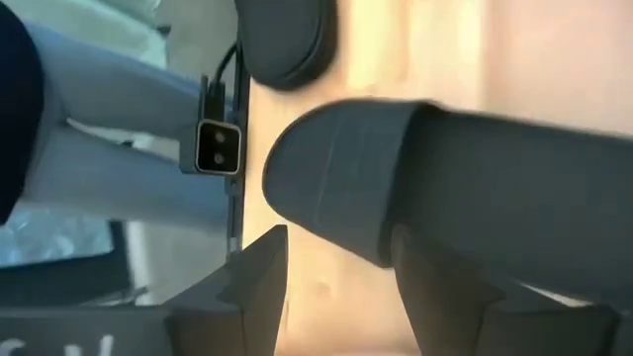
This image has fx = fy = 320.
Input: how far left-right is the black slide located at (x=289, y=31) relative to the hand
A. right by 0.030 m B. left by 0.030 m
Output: B
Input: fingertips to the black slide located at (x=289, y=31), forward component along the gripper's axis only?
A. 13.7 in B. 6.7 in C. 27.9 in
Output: B
